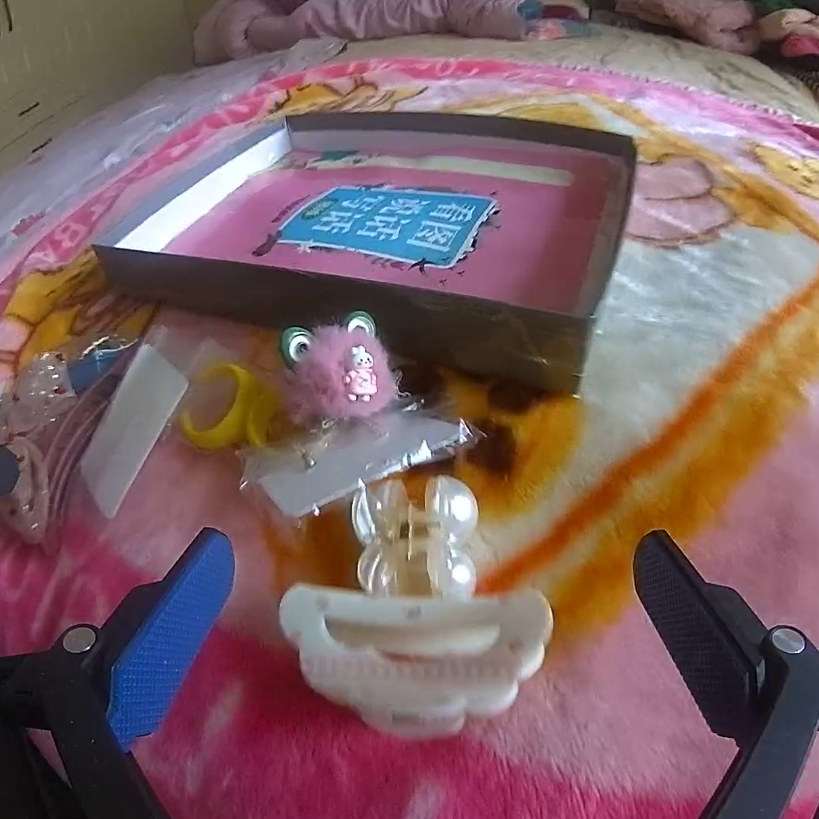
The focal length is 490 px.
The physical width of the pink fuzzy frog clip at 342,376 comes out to 34 mm.
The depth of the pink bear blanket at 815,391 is 174 mm.
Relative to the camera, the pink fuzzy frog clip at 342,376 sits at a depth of 158 mm.
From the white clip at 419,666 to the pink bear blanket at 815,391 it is 199 mm.
